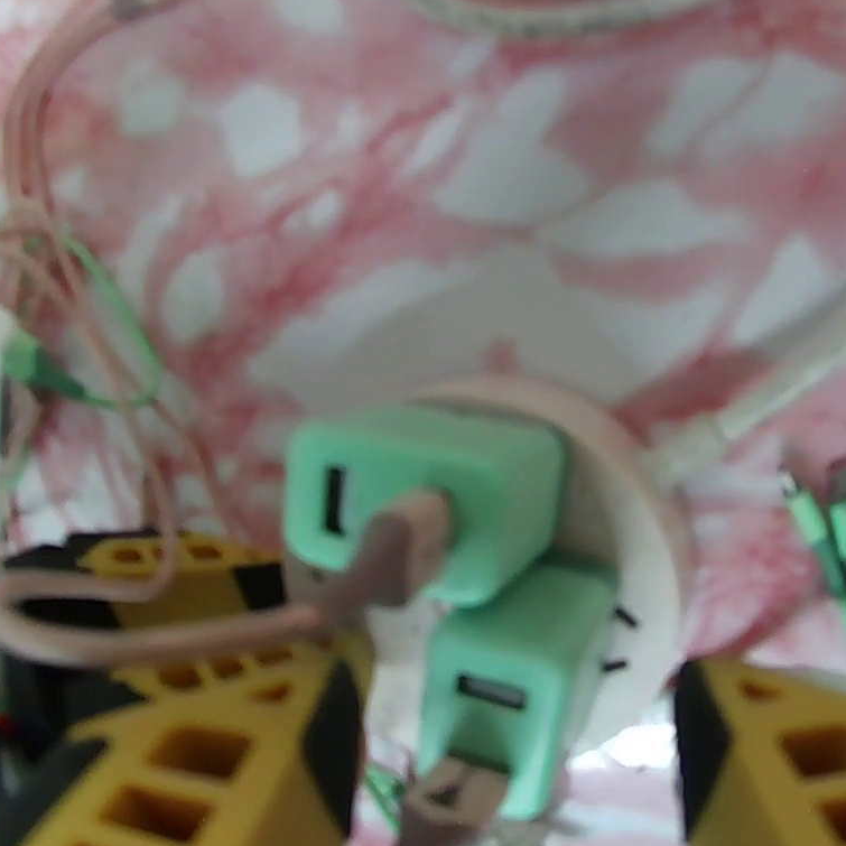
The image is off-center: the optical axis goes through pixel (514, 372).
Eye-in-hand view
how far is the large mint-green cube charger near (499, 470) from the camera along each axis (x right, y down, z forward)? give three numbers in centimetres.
(-0.3, 2.2, 11.8)
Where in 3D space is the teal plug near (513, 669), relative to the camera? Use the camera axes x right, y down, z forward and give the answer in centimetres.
(0.0, 5.5, 11.3)
